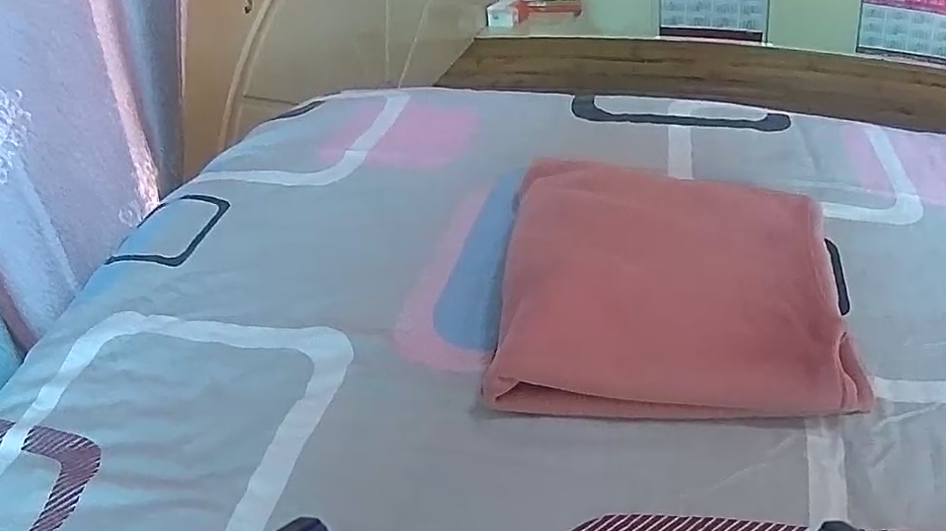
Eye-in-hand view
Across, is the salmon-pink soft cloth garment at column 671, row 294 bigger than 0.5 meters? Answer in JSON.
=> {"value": false}
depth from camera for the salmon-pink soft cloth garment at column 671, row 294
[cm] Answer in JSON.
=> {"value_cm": 52.8}
